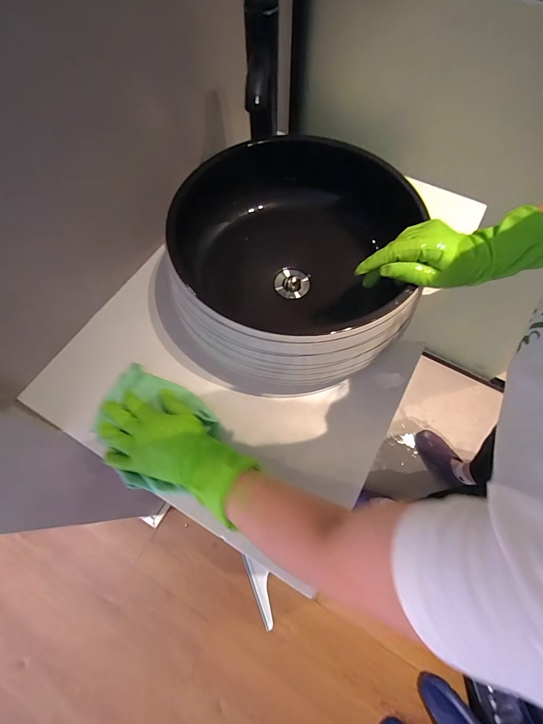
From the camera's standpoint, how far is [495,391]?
1.18 metres

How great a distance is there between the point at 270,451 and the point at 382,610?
0.809 ft

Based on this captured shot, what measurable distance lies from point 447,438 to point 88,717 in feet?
4.25

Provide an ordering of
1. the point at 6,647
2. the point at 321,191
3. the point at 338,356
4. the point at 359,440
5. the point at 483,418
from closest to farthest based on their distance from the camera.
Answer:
the point at 338,356
the point at 359,440
the point at 321,191
the point at 6,647
the point at 483,418

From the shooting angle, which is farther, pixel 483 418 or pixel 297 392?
pixel 483 418

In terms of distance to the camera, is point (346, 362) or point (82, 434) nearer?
point (346, 362)

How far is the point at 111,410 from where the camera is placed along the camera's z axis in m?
0.45

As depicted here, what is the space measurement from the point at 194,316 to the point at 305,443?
0.23 metres

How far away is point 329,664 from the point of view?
857 millimetres

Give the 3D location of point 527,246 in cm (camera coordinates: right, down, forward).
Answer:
(28.0, -12.6, 34.2)

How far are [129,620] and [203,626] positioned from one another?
0.21 meters

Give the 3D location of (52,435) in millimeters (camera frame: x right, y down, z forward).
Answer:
(-306, 103, 438)

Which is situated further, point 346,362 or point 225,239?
point 225,239

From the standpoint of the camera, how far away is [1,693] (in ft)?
2.66

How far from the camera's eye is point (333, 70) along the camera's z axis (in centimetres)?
82.1

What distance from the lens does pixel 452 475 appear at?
998 mm

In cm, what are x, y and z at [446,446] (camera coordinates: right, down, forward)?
(60.0, 29.0, 107.3)

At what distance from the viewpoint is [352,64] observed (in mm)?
823

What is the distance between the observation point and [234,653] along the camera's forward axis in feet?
2.80

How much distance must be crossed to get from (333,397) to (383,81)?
0.95m

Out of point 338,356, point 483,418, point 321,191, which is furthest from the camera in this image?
point 483,418

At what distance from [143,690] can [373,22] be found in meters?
1.77

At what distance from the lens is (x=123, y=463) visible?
0.42 metres
